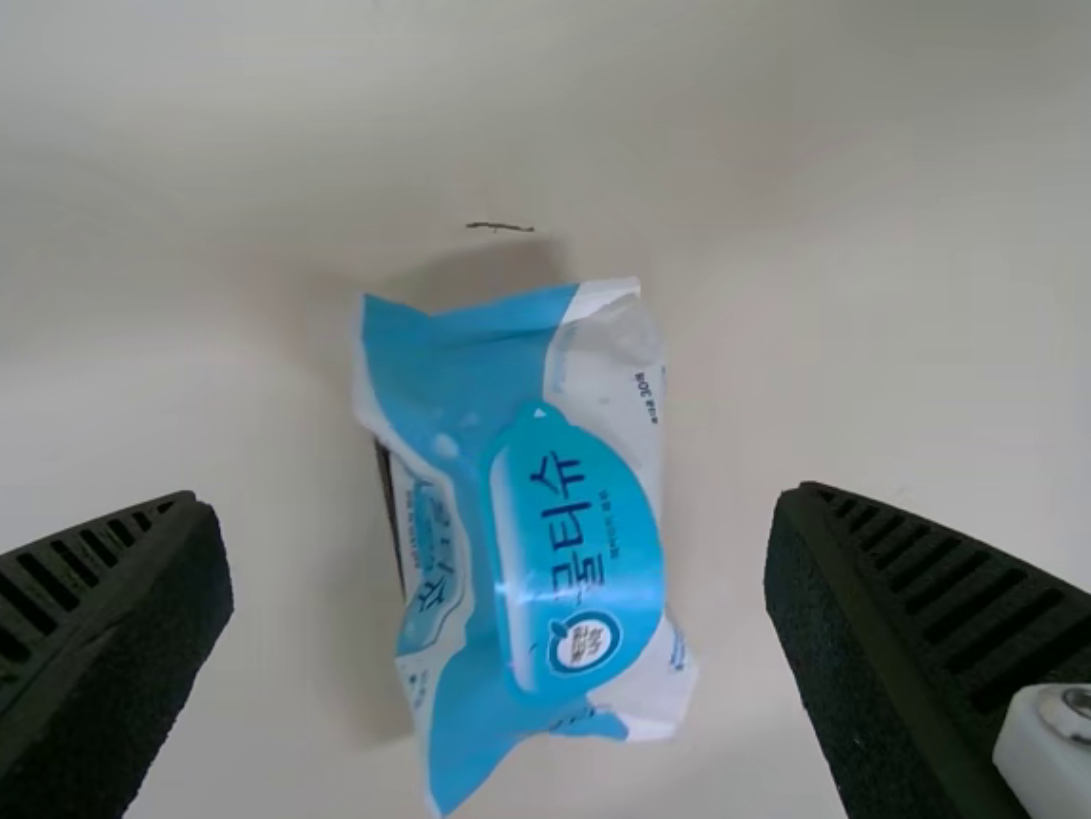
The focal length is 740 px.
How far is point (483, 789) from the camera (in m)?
0.237
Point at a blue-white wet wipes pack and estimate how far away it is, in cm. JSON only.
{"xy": [514, 409], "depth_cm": 17.8}
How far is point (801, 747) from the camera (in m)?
0.274
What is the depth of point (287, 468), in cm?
21.6
